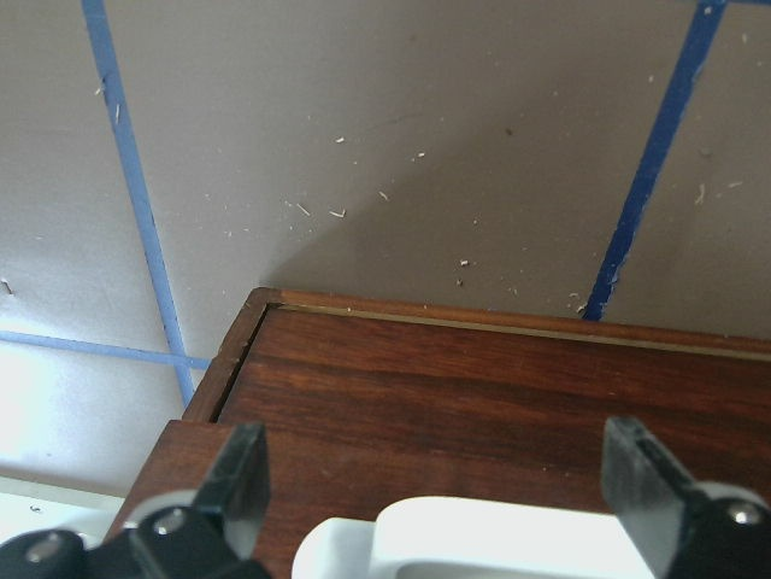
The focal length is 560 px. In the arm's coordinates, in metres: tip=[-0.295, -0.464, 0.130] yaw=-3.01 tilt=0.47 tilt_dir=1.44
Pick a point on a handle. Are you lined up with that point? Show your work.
Handle: pixel (482, 543)
Going straight down, the gripper lands at: (461, 197)
Offset right in the image ≈ 0.017 m
Offset up in the image ≈ -0.048 m
Image right, in the arm's axes = (cos(yaw), sin(yaw)) = (cos(-3.01), sin(-3.01)) = (-0.991, -0.131)
Image up, in the arm's axes = (-sin(yaw), cos(yaw)) = (0.131, -0.991)
Move = offset right × image right + offset up × image up = 0.017 × (-0.991, -0.131) + (-0.048) × (0.131, -0.991) = (-0.023, 0.045) m
New position = tip + move = (-0.295, -0.464) + (-0.023, 0.045) = (-0.318, -0.419) m
Length of the move = √((-0.023)² + 0.045²) = 0.051 m
Lined up (within 0.02 m)? 0.051 ≥ 0.02, so no
